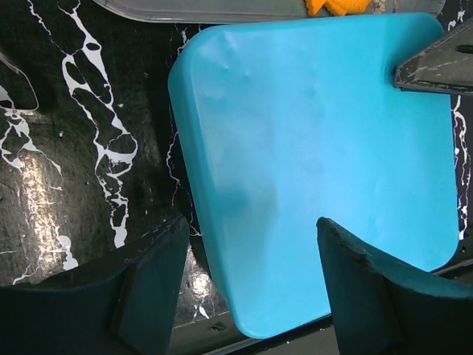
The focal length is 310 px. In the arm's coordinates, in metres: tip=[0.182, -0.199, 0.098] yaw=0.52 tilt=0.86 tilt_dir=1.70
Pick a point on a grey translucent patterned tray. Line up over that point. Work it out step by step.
Grey translucent patterned tray: pixel (150, 5)
Going straight down, the gripper lands at: (236, 216)
Offset right in the image: about -0.038 m
Offset up in the image: about 0.128 m
Image right, in the arm's axes = (cos(yaw), sin(yaw)) = (cos(0.52), sin(0.52)) = (0.868, 0.497)
Image up, in the arm's axes = (-sin(yaw), cos(yaw)) = (-0.497, 0.868)
Move = offset right * image right + offset up * image up = -0.038 * (0.868, 0.497) + 0.128 * (-0.497, 0.868) = (-0.097, 0.092) m
New position = tip + move = (0.182, -0.199) + (-0.097, 0.092) = (0.085, -0.107) m
Distance to move = sqrt((-0.097)^2 + 0.092^2) = 0.134 m
Already lined up (within 0.02 m)? 0.134 >= 0.02, so no
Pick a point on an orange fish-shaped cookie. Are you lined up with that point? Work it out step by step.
Orange fish-shaped cookie: pixel (340, 1)
Going straight down, the gripper lands at: (236, 216)
Offset right in the image: about 0.096 m
Offset up in the image: about 0.150 m
Image right, in the arm's axes = (cos(yaw), sin(yaw)) = (cos(0.52), sin(0.52)) = (0.868, 0.497)
Image up, in the arm's axes = (-sin(yaw), cos(yaw)) = (-0.497, 0.868)
Move = offset right * image right + offset up * image up = 0.096 * (0.868, 0.497) + 0.150 * (-0.497, 0.868) = (0.009, 0.178) m
New position = tip + move = (0.182, -0.199) + (0.009, 0.178) = (0.191, -0.021) m
Distance to move = sqrt(0.009^2 + 0.178^2) = 0.178 m
Lined up (within 0.02 m)? 0.178 >= 0.02, so no
